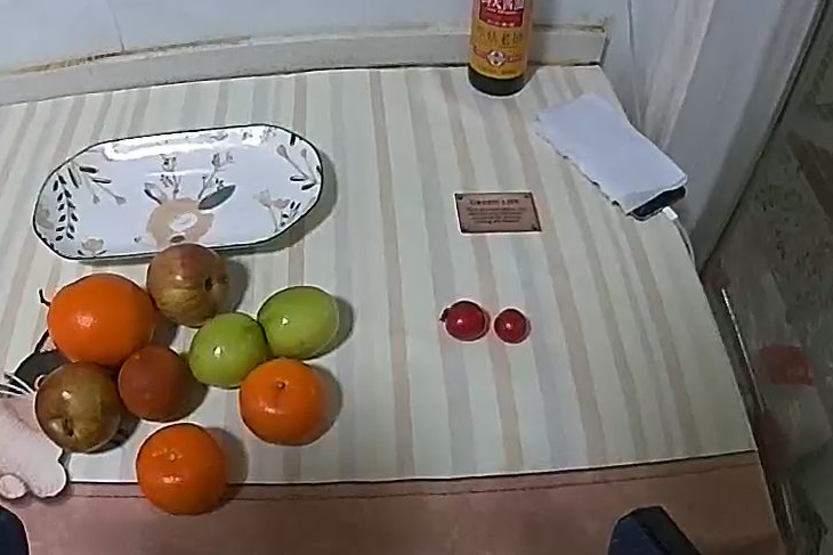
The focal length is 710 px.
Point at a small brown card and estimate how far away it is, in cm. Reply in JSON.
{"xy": [499, 212], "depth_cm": 62.2}
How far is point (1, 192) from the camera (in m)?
0.69
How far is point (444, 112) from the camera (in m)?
0.70
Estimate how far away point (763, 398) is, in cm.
65.8
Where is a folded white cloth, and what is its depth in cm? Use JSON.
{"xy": [607, 153], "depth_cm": 63.6}
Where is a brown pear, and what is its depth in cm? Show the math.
Pixel: (80, 406)
Edge pixels: (60, 366), (101, 450)
Apparent span = sqrt((101 - 60)^2 + (450 - 366)^2) = 93 px
Actual span ≈ 6.8 cm
Distance = focal length * actual span / apparent span = 710 * 6.8 / 93 = 51.9 cm
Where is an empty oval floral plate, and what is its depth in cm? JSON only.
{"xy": [183, 193], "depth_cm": 65.6}
